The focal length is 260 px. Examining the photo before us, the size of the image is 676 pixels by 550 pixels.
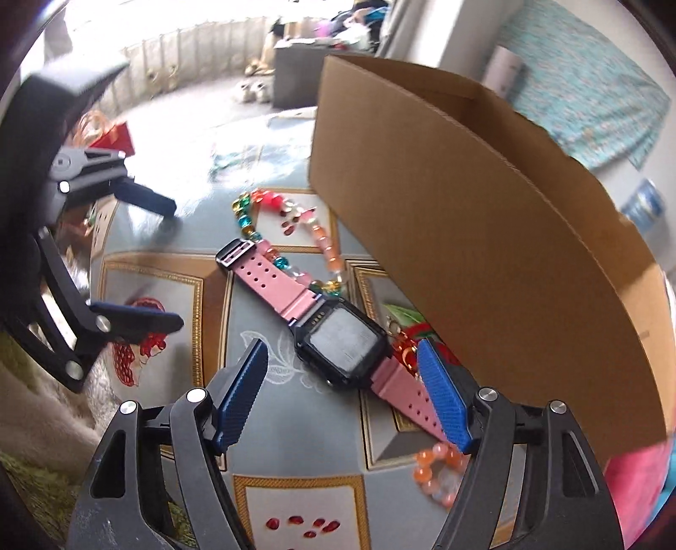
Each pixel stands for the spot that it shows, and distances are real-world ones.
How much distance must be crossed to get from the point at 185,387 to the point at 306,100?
1530 millimetres

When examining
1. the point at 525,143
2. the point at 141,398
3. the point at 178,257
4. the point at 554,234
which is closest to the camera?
the point at 554,234

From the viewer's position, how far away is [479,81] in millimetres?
1330

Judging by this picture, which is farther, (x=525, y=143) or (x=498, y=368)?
(x=525, y=143)

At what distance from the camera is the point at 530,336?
0.324 ft

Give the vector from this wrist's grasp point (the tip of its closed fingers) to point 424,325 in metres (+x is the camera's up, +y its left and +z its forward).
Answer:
(0.007, -0.048, 0.025)

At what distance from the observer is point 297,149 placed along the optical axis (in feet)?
0.763

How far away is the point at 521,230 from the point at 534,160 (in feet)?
0.693

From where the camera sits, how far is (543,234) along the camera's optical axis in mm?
77

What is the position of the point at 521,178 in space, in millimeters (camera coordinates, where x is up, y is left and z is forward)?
(37, -65, 75)

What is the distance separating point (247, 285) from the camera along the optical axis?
14.6 centimetres

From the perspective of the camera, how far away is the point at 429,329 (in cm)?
15.3

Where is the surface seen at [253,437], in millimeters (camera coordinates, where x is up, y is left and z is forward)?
(-76, 44, 102)

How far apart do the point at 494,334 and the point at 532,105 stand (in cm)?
202.1

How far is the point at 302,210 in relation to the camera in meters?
0.187

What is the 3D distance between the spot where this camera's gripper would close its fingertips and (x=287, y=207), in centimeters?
11.3

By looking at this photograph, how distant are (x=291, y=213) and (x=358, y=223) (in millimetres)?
51

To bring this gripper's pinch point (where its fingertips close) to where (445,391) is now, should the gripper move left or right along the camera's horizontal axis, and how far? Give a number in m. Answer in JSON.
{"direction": "right", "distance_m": 0.033}

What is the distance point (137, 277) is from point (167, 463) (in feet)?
0.383

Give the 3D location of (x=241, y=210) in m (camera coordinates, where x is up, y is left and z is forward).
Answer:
(0.049, 0.076, 0.175)

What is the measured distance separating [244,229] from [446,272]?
132 millimetres

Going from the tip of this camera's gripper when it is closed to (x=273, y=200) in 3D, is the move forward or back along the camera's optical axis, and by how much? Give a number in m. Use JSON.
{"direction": "forward", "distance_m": 0.056}

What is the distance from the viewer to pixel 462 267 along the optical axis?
0.119 meters

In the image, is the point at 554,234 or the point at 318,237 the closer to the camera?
the point at 554,234

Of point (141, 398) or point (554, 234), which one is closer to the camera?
point (554, 234)

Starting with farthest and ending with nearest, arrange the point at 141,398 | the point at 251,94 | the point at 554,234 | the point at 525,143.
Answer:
the point at 251,94, the point at 525,143, the point at 141,398, the point at 554,234

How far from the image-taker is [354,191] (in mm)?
160
